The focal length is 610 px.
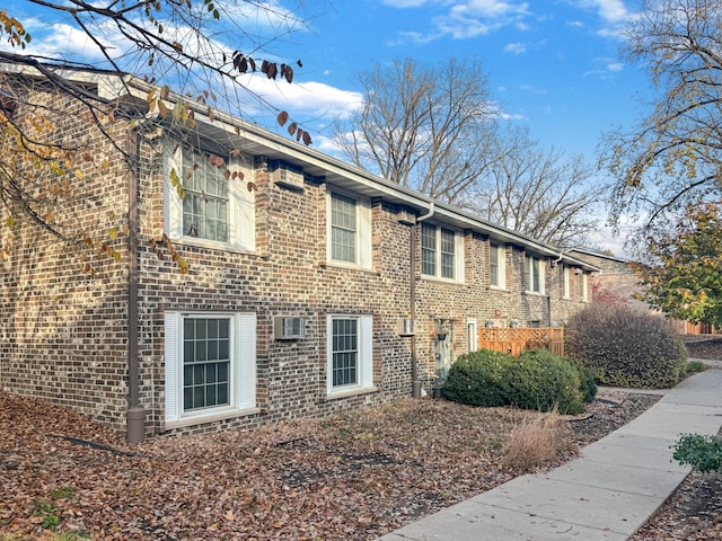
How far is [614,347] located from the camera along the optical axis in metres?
18.2

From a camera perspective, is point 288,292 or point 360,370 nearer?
point 288,292

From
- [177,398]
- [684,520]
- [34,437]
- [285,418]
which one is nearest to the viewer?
[684,520]

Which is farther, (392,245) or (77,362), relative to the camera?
(392,245)

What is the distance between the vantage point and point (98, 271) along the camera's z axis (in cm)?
886

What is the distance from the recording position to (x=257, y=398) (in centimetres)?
1036

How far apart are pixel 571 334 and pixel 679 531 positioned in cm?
1385

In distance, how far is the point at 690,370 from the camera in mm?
23203

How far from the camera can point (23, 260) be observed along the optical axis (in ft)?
33.3

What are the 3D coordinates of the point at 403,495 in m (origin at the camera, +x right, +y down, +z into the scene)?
(0.47, 2.49, 6.78)

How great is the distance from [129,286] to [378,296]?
6.30 m

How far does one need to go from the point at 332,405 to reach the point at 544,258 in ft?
49.0

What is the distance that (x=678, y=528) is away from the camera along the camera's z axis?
589cm

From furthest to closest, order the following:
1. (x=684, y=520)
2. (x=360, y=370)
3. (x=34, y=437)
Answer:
1. (x=360, y=370)
2. (x=34, y=437)
3. (x=684, y=520)

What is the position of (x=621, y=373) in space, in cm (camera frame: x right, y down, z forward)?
(772, 307, 1820)

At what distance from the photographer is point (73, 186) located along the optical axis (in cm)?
946

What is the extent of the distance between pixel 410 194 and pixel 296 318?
463 centimetres

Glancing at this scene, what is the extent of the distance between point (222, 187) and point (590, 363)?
13156 millimetres

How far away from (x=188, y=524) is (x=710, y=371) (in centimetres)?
2311

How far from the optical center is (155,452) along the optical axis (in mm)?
7941

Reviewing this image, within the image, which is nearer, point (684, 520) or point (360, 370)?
point (684, 520)

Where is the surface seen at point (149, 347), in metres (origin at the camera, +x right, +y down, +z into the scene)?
(-2.98, 1.09, 8.62)

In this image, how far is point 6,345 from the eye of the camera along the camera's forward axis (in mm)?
10367
